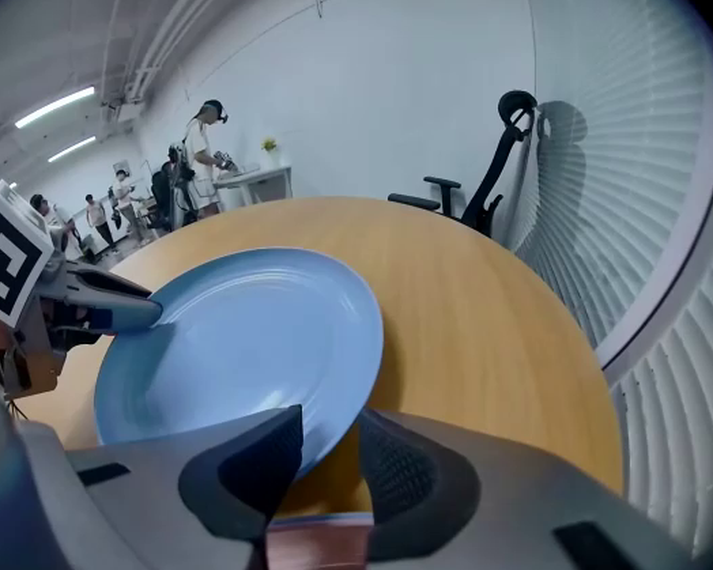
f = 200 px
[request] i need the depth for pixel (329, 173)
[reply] Around 68.2 in.
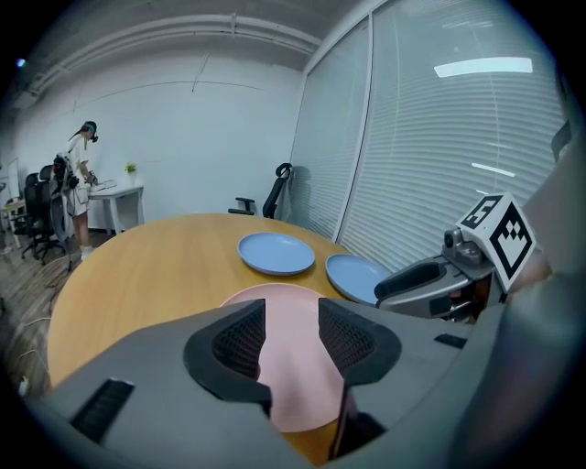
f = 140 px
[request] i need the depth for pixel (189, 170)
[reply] Around 55.9 in.
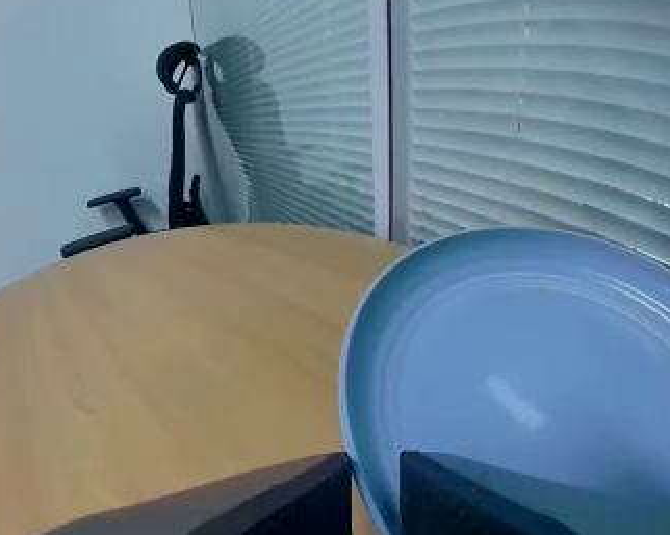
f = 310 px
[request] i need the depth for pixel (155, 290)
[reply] Around 14.6 in.
